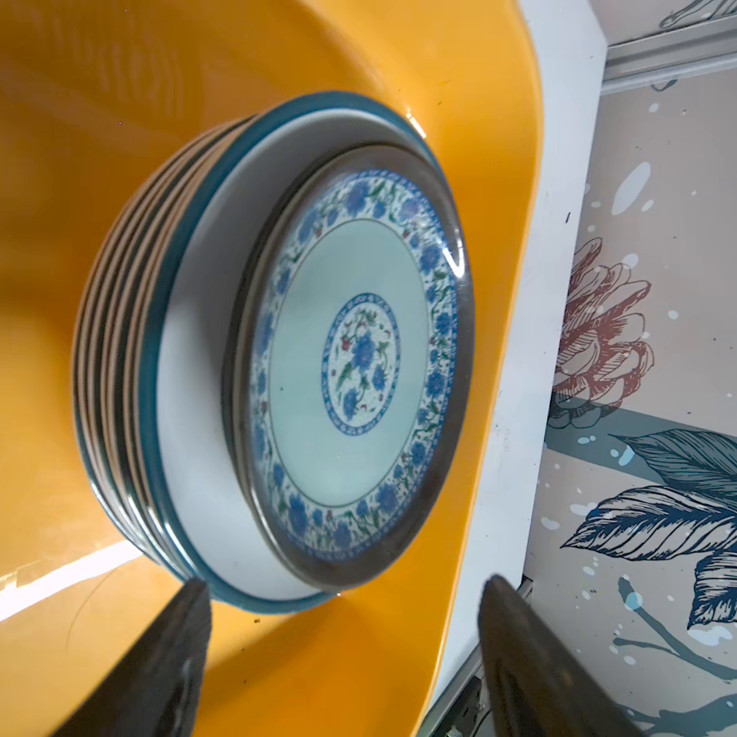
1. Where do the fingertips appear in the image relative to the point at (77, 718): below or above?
Above.
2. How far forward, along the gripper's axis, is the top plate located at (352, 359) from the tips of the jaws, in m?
0.080 m.
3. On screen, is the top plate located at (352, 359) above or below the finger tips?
Above.
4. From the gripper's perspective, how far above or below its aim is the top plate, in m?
Up by 0.016 m.
